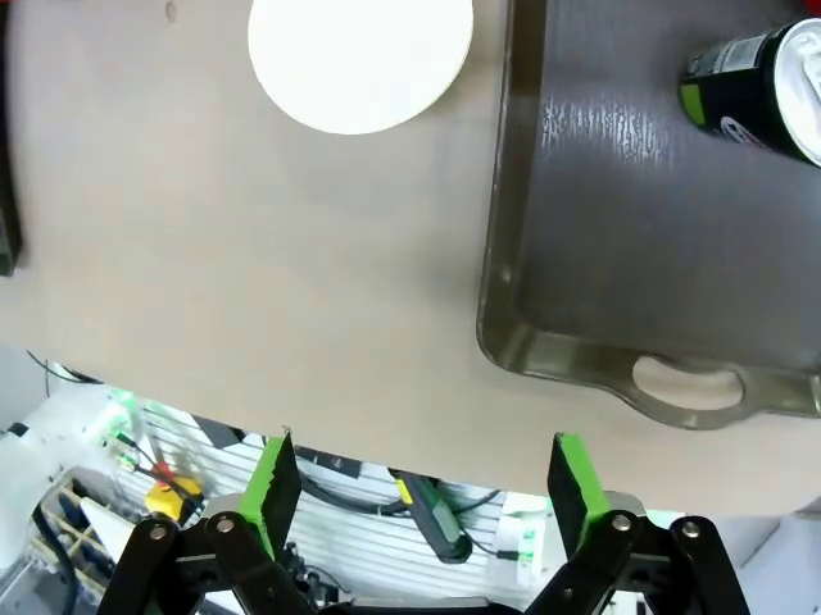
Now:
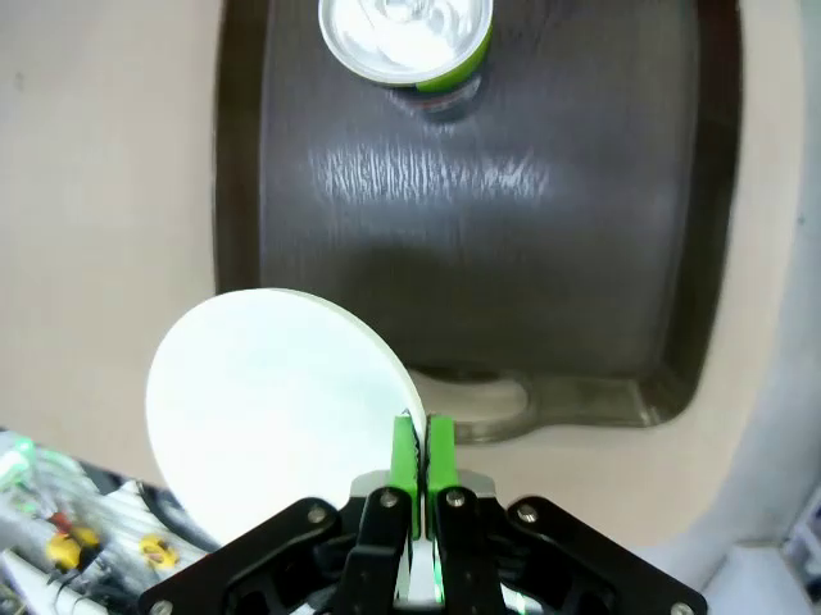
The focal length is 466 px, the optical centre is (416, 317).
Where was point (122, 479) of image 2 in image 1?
[242, 433]
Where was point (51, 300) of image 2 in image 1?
[217, 264]
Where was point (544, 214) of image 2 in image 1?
[783, 229]
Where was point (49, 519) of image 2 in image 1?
[148, 471]
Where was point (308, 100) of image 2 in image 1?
[588, 82]
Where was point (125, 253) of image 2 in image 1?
[334, 218]
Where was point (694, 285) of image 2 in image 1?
out of view
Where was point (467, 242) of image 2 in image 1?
[720, 246]
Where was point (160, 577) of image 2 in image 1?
hidden
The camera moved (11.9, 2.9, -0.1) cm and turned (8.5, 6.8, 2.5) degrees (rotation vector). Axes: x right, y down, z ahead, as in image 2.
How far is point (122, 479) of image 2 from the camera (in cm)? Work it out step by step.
Same point in image 1: (242, 433)
Lens distortion: too large to triangulate
Depth ≈ 55.5 cm
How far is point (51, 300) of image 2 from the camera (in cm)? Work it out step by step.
Same point in image 1: (217, 264)
Lens distortion: too large to triangulate
Depth ≈ 30.4 cm
